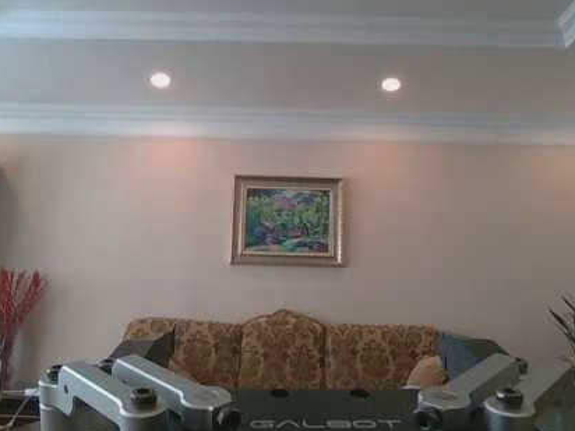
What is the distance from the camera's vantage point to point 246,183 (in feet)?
12.794

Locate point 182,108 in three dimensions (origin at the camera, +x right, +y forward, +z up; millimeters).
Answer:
(-779, 4019, 795)

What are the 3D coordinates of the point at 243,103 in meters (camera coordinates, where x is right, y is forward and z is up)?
(-0.319, 3.943, 0.808)

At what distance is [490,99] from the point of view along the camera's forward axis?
12.454ft

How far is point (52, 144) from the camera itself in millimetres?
3960

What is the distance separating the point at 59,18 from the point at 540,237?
3424 mm

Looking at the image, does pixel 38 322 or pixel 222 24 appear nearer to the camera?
pixel 222 24

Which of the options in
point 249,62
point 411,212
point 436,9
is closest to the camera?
point 436,9

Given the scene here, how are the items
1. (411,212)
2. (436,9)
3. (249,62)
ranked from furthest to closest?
(411,212), (249,62), (436,9)

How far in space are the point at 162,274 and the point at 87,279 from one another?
1.707 ft

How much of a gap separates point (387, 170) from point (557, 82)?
4.065 ft

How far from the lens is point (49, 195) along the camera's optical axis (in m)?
3.864

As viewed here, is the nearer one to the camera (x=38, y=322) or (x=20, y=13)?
(x=20, y=13)

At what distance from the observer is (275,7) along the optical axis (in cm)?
300.9

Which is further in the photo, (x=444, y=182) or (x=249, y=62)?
(x=444, y=182)

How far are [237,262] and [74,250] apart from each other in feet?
3.756

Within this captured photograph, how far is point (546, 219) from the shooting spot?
12.729 ft

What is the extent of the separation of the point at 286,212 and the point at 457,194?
1.225 meters

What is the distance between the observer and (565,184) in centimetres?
394.8

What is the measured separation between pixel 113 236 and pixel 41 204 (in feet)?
1.917

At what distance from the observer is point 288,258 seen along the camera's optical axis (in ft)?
12.414

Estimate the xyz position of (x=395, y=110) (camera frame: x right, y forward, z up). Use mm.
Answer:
(788, 3995, 766)

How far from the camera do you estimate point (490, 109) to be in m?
3.944
